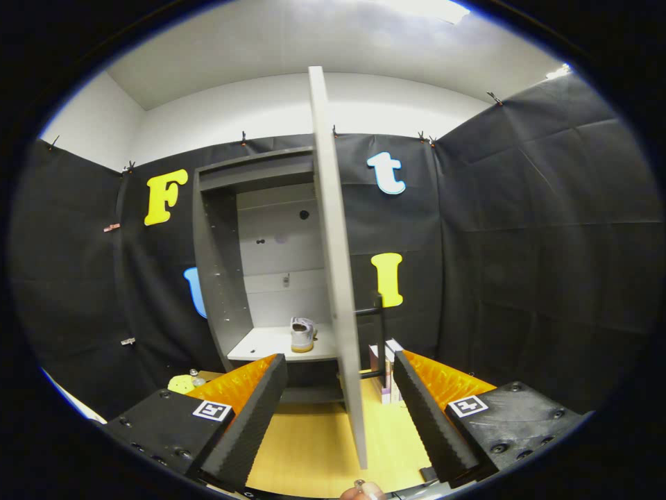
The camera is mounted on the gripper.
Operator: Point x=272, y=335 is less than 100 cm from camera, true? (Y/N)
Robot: Y.
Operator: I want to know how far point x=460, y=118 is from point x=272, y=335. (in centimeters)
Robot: Straight line: 196.0 cm.
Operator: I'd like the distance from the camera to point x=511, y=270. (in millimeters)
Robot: That's 703 mm.
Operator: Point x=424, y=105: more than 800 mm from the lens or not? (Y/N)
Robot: Y.
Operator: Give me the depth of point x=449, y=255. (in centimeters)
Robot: I'd say 109.0 cm.
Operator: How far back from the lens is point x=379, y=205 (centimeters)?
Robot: About 109.2 cm from the camera.
